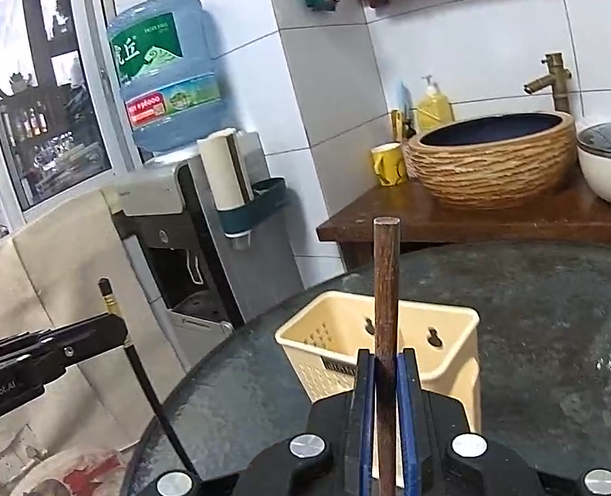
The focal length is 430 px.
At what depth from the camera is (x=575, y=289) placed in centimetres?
49.3

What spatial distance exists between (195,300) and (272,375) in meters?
0.721

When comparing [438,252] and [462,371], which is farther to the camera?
[438,252]

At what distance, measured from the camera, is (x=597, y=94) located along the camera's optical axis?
0.877 metres

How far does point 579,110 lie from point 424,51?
47.4cm

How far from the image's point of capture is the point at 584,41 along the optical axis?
837 mm

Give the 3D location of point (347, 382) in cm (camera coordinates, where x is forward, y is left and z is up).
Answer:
(29.4, -2.8, -9.5)

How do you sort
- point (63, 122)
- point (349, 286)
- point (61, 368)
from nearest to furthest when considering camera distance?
point (61, 368) → point (349, 286) → point (63, 122)

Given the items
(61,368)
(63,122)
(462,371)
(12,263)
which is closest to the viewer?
(61,368)

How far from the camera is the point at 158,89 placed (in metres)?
0.942

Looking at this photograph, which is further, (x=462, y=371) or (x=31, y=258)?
(x=31, y=258)

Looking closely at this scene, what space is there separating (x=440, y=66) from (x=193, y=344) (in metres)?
1.097

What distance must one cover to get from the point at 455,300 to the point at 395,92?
876 millimetres

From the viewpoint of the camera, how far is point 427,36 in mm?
1102

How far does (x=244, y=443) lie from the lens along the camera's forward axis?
0.447m

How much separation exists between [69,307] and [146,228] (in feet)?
1.020

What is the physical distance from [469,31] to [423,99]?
0.240 m

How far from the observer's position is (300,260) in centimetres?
124.0

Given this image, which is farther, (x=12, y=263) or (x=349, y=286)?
(x=12, y=263)

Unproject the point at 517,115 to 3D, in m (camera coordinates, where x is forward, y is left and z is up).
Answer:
(0.972, -0.532, 0.345)

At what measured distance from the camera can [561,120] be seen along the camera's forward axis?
82.0 centimetres

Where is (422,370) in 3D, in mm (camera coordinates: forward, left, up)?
(329, -92, -99)

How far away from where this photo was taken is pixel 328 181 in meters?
1.089
